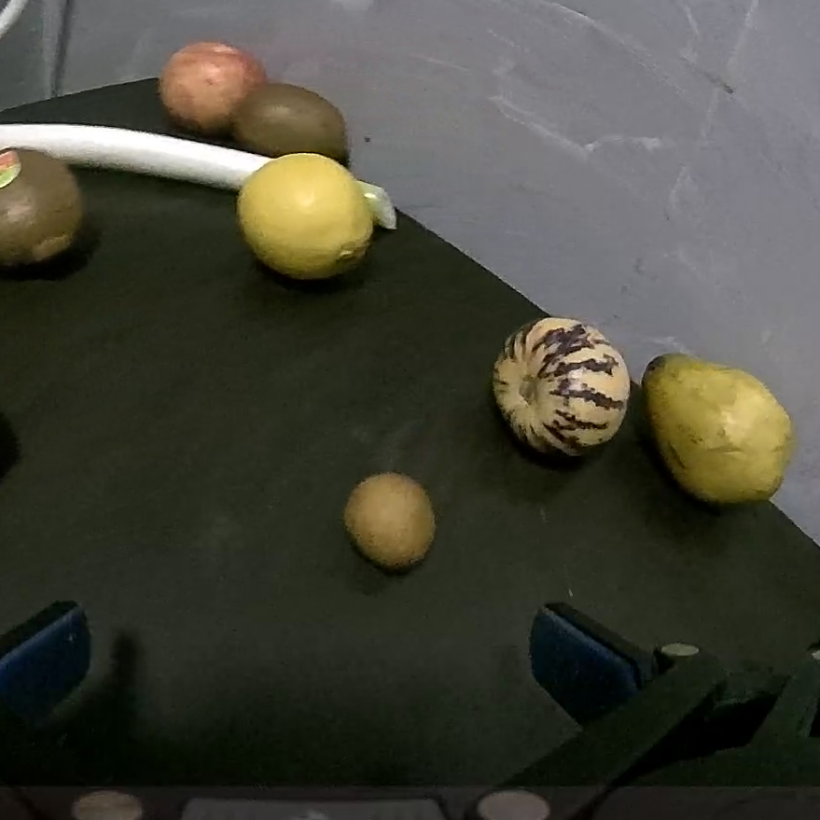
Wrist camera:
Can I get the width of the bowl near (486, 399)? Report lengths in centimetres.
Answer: Can't see any bowl.
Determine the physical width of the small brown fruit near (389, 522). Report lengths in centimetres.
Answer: 2.8
